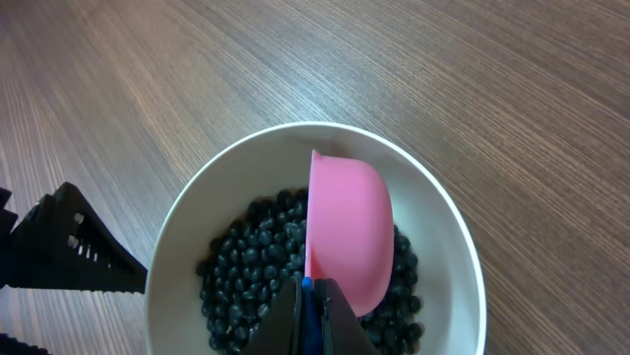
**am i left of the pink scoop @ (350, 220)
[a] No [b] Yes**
b

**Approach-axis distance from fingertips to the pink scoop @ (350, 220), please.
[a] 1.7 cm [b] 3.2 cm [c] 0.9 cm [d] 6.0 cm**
b

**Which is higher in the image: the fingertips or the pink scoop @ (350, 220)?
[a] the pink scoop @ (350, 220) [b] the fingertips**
a

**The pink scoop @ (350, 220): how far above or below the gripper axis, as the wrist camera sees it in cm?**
up: 0.6 cm

